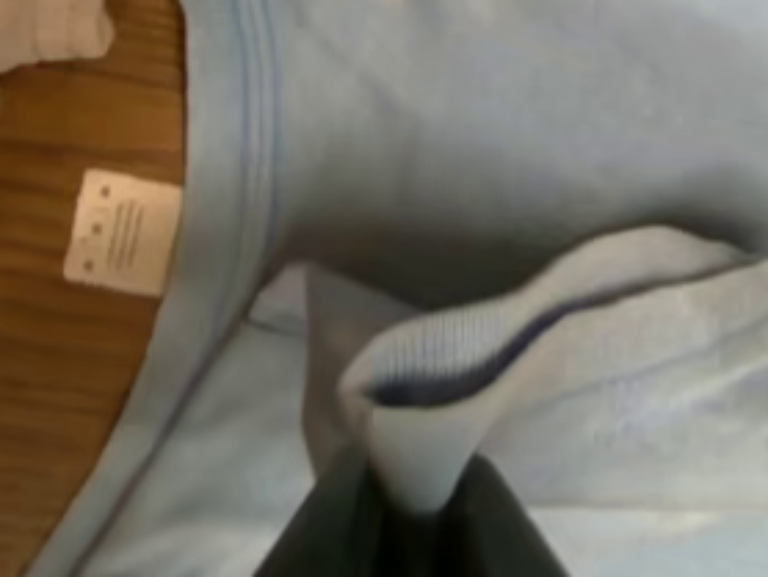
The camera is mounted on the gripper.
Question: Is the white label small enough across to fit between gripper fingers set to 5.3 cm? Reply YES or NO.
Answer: YES

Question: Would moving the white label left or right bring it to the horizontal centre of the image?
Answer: right

